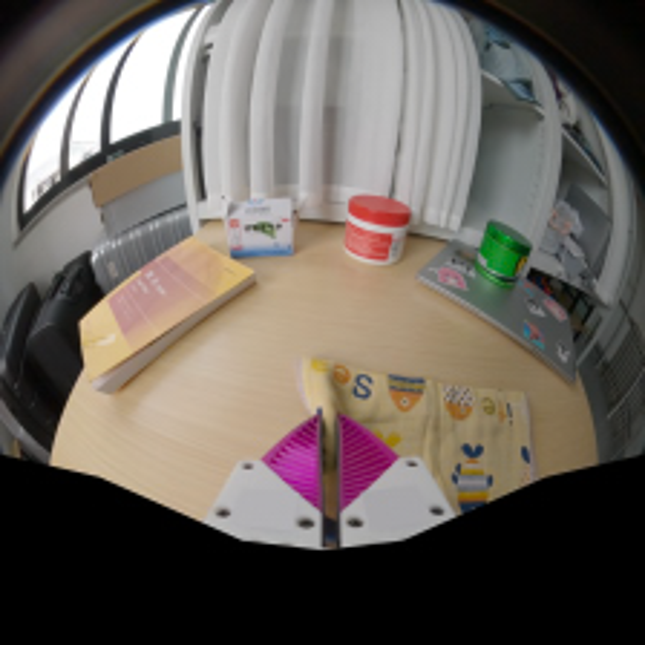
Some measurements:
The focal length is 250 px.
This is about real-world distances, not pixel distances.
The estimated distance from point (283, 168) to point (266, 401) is 37.8 cm.
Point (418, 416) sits 19.2 cm from the camera.
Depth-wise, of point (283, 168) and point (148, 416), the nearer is point (148, 416).
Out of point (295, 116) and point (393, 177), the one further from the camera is point (393, 177).
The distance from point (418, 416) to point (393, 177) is 38.0 cm.
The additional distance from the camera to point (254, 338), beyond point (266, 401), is 5.2 cm.
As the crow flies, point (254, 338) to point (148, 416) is 13.9 cm.
